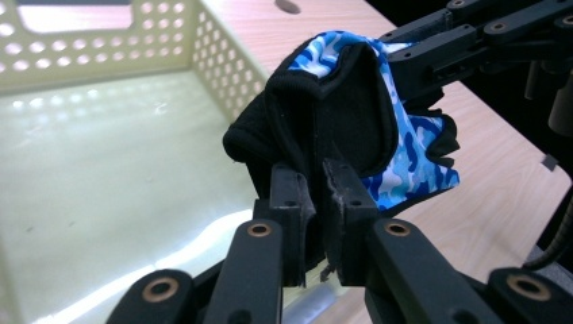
Operator: Does the camera see the surface at (388,197) from a shorter distance than the surface at (453,138)?
Robot: yes
Operator: Please determine how far apart the surface at (453,209) and the surface at (210,262) are. [cm] A rough figure will do. Answer in a sentence.
Robot: The segment joining the surface at (453,209) and the surface at (210,262) has a length of 29 cm.
Operator: What's the camera's distance to the surface at (180,69)? [cm] A rough figure will do. Answer in a sentence.
Robot: Along the camera's viewing axis, the surface at (180,69) is 33 cm out.
Operator: Tell me the distance between the surface at (453,138) and the surface at (180,69). [cm] A rough figure will do. Answer in a sentence.
Robot: The real-world distance between the surface at (453,138) and the surface at (180,69) is approximately 29 cm.
Operator: what is distance of the surface at (453,209) to the camera
[cm] A rough figure will do. Answer in a sentence.
Robot: The picture puts the surface at (453,209) at a depth of 35 cm.
Operator: Camera distance of the surface at (210,262)? [cm] A rough figure will do. Answer in a sentence.
Robot: The estimated depth of the surface at (210,262) from the camera is 22 cm.
Operator: Identify whichever of the surface at (333,232) and the surface at (8,146) lies farther from the camera. Answer in a sentence.
Robot: Between the surface at (8,146) and the surface at (333,232), the one that lies farther from the camera is the surface at (8,146).
